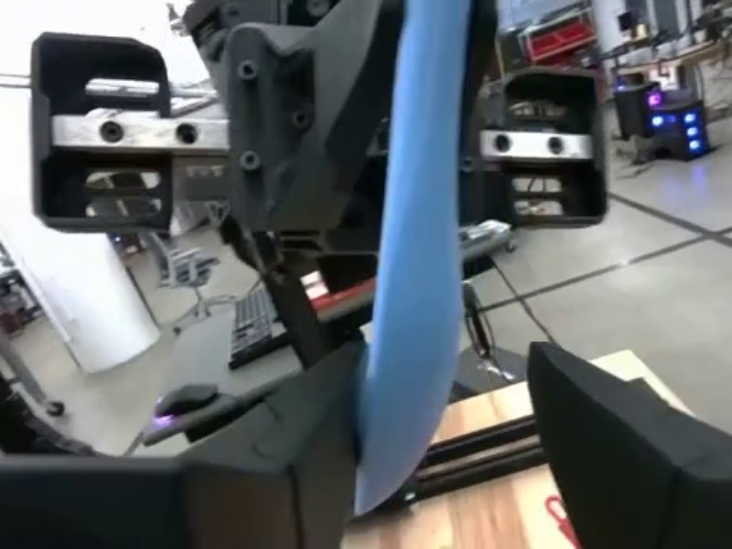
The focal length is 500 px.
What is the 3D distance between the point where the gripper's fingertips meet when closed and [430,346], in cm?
1.9

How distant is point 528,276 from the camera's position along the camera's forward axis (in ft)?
10.37

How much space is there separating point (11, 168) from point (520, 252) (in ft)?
12.38

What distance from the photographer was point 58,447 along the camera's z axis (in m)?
0.61

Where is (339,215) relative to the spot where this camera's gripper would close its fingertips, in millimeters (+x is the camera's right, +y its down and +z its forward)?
(-26, -35, 29)

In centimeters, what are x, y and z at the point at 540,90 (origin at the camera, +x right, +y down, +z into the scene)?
(6.3, -6.6, 17.3)

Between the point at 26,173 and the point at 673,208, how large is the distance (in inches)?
183.97

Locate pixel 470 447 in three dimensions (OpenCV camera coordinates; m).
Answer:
(0.138, 0.228, 0.639)

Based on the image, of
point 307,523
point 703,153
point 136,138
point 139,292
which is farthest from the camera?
point 139,292

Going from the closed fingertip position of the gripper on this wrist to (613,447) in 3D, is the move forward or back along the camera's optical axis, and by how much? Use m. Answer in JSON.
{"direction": "back", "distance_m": 0.039}

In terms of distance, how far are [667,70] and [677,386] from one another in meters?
3.69

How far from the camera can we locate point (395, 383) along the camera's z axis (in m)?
0.09

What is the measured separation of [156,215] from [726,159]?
482.1cm

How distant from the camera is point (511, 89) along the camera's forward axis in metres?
0.17

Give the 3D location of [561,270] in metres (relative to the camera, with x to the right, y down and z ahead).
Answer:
(1.258, -0.024, 3.072)

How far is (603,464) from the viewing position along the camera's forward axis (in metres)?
0.07

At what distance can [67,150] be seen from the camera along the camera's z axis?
14.7cm

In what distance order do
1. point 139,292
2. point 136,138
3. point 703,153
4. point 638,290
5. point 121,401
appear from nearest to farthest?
1. point 136,138
2. point 638,290
3. point 121,401
4. point 703,153
5. point 139,292

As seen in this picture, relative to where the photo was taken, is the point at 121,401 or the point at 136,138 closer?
the point at 136,138

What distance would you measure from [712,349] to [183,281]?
4.09m

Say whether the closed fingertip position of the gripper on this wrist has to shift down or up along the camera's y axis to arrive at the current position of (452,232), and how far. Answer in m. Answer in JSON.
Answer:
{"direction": "up", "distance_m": 0.027}

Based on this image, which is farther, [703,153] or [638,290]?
[703,153]

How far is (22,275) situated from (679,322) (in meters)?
4.48

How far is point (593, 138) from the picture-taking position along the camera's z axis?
0.561 ft

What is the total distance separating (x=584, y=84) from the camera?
0.17 m

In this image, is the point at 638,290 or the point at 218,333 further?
the point at 638,290

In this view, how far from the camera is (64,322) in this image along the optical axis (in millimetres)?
4113
